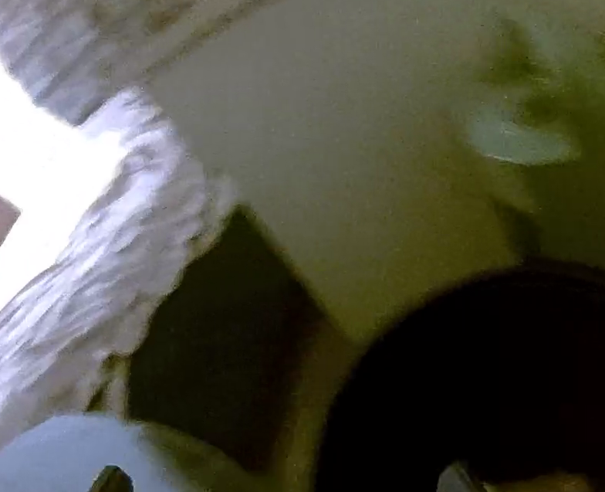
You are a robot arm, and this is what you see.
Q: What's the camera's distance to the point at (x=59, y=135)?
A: roughly 220.1 cm
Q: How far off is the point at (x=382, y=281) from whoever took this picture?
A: roughly 67.4 cm
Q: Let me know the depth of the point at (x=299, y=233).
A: roughly 65.6 cm
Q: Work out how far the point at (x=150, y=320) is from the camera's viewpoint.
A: roughly 80.3 cm
